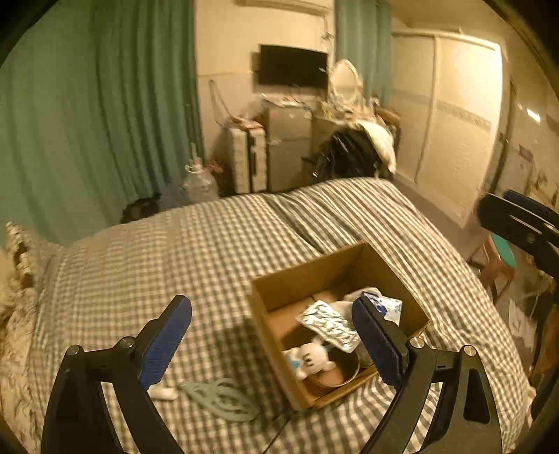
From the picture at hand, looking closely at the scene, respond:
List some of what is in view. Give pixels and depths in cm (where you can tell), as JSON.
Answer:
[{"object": "open cardboard box", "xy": [307, 272], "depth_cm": 33.0}, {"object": "white plush toy", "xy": [309, 360], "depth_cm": 24.6}, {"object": "blue tissue pack", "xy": [388, 307], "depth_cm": 27.5}, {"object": "bed", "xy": [175, 262], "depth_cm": 43.6}, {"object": "silver blister pack", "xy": [328, 323], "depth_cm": 28.3}, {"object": "coiled pale cable", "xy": [220, 398]}]

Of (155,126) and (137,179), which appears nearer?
(155,126)

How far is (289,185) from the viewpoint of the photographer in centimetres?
201.2

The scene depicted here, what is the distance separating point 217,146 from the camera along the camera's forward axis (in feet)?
6.33

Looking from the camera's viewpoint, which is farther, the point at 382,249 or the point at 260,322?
the point at 382,249

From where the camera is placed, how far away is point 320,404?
0.556 feet

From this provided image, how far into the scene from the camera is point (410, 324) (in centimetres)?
27.0

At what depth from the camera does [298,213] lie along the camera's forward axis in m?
0.57

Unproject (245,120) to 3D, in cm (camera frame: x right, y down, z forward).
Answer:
(-21.6, -101.9, 164.4)

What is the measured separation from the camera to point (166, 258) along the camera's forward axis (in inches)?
17.38

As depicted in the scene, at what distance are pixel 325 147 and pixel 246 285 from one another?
1.16 meters

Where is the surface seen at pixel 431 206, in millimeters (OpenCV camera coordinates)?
(1802, -358, 1899)

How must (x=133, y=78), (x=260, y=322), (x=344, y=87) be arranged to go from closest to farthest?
(x=260, y=322), (x=133, y=78), (x=344, y=87)

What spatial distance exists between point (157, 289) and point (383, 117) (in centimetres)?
264.8

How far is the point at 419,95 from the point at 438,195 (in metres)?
1.18

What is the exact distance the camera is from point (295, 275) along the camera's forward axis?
31.8 cm

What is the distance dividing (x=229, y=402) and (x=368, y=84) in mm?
2843

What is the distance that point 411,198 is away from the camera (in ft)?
6.61
